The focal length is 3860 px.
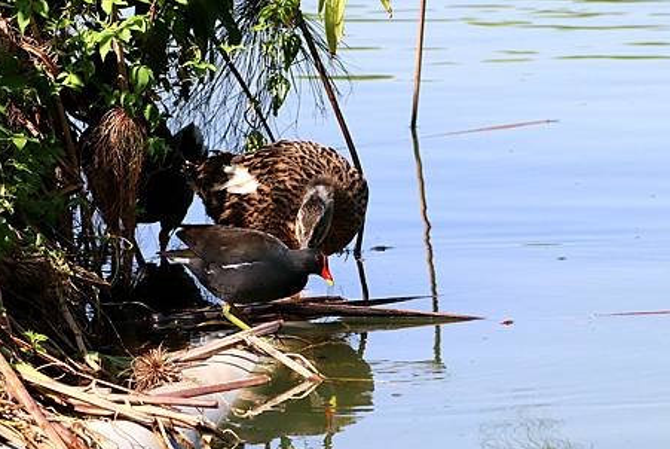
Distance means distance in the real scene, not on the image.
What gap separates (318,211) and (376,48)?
14411 millimetres

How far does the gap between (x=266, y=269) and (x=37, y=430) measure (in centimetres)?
368

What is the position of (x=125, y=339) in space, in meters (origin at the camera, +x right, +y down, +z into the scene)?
(-0.78, 0.43, 14.38)

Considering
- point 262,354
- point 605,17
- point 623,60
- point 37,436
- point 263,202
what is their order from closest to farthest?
point 37,436 < point 262,354 < point 263,202 < point 623,60 < point 605,17

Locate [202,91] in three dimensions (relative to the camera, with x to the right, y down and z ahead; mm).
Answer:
(-572, -575, 16705)

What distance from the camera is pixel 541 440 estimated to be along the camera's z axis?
12.3 meters

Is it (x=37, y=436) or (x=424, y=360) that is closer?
(x=37, y=436)

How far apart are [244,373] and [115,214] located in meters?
1.06

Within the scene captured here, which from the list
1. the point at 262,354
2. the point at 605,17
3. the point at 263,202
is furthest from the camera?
the point at 605,17

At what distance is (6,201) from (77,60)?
138cm

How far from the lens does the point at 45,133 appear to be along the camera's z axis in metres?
13.8

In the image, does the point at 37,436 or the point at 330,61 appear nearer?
the point at 37,436

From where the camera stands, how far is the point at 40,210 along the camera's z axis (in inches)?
513

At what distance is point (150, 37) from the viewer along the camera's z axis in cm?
1449

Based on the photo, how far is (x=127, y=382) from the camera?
12.6 meters

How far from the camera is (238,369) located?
13.7 meters

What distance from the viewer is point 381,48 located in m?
30.5

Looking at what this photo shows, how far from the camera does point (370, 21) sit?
34.0 m

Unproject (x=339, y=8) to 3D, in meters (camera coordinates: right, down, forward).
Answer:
(0.02, -0.87, 15.57)

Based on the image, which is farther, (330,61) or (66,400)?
(330,61)

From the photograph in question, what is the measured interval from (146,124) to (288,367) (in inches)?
44.7

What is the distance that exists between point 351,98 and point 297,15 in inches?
396

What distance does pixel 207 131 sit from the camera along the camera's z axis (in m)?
17.4
